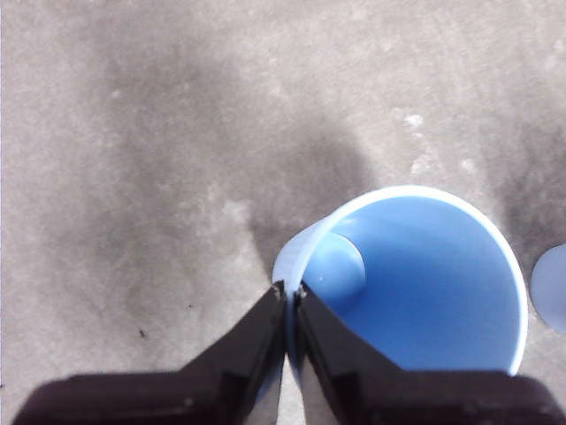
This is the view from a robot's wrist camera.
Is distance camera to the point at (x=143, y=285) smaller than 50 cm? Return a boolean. True
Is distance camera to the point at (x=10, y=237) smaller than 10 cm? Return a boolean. False
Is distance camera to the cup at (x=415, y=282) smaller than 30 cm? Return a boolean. True
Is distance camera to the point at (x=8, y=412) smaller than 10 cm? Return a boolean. False
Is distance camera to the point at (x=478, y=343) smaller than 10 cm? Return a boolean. False
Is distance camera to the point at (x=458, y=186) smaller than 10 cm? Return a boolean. False
